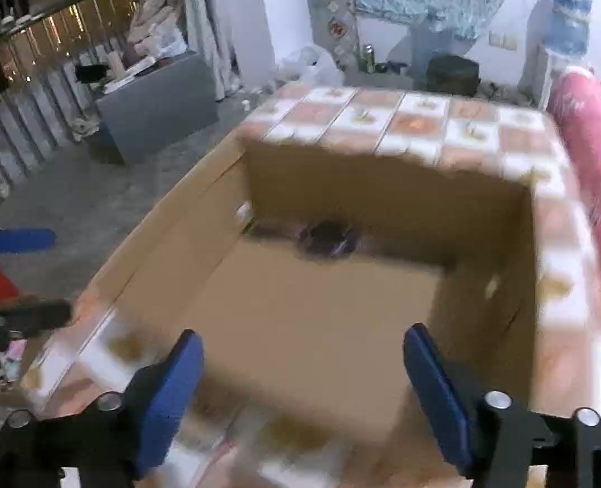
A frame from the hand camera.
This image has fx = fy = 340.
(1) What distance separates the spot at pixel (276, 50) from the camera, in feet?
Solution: roughly 5.4 ft
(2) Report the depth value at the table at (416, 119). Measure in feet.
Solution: roughly 1.8 ft
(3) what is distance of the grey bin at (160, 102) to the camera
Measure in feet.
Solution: roughly 4.6 ft
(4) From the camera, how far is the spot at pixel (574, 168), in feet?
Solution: roughly 1.4 ft
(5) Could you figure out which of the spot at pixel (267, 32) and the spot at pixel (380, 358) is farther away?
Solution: the spot at pixel (267, 32)
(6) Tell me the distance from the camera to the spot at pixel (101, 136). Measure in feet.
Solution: roughly 6.2 ft
